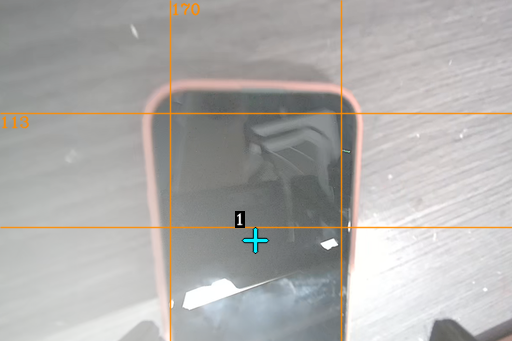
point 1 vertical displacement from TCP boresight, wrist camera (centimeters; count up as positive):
+2.2
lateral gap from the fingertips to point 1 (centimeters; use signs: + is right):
-1.3
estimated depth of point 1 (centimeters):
10.4
